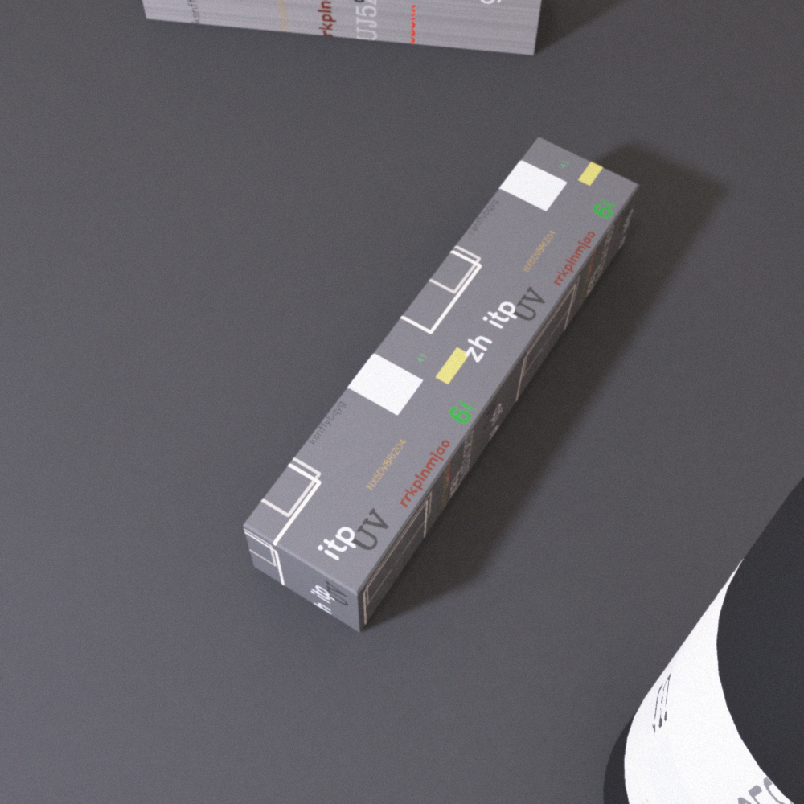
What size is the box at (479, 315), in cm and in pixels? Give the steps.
Real span ≈ 19.8 cm
Edges: (293, 590), (585, 159)
Span in the image = sqrt((585 - 293)^2 + (590 - 159)^2) = 521 px
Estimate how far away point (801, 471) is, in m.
0.44
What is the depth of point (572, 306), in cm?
45.5
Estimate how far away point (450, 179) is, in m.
0.50
